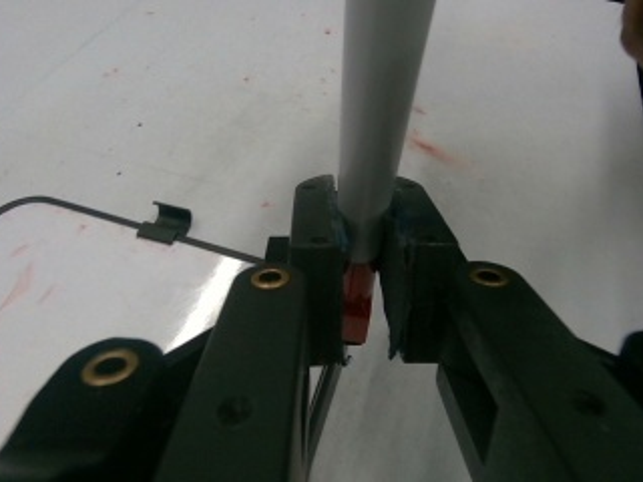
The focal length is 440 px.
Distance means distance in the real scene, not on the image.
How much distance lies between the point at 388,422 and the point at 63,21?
0.332m

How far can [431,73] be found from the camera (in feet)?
0.902

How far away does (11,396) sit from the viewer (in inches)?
5.78

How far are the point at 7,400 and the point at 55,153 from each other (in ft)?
0.418

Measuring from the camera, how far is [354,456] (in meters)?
0.140

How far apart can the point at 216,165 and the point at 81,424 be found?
7.17 inches

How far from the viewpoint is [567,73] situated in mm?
280

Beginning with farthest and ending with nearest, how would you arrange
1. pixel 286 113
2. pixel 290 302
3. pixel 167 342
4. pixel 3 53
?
pixel 3 53 → pixel 286 113 → pixel 167 342 → pixel 290 302

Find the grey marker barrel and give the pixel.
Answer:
(378,111)

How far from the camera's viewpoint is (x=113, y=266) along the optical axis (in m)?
0.179

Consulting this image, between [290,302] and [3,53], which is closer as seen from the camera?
[290,302]

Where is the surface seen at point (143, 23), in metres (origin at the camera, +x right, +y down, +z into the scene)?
(-0.124, -0.152, 0.305)

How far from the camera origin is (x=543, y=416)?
46 mm

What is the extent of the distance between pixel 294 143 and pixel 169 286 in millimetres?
101

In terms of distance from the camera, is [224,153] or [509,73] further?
[509,73]

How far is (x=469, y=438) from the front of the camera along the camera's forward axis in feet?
0.222

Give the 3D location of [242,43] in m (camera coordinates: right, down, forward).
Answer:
(-0.053, -0.132, 0.291)

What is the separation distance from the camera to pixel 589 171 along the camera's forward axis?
0.224 meters
